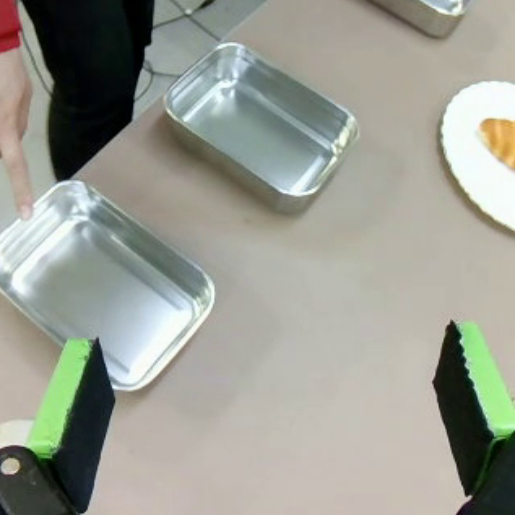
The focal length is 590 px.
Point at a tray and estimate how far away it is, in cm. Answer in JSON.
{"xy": [85, 270], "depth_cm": 54.3}
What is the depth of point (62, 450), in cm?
10.6
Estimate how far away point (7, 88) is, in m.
0.494
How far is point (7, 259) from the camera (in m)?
0.510
